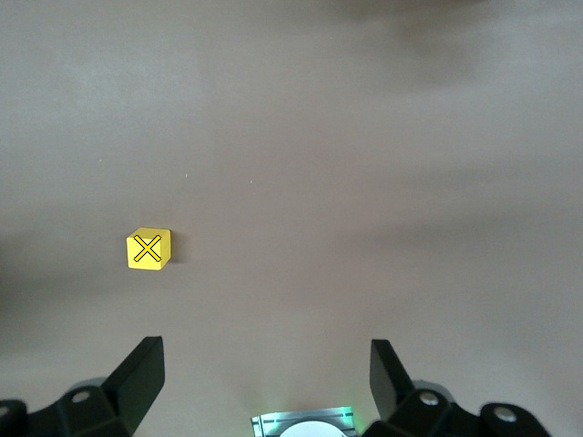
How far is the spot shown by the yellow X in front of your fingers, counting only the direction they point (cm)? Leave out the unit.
35
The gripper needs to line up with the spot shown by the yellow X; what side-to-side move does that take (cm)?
left: 20
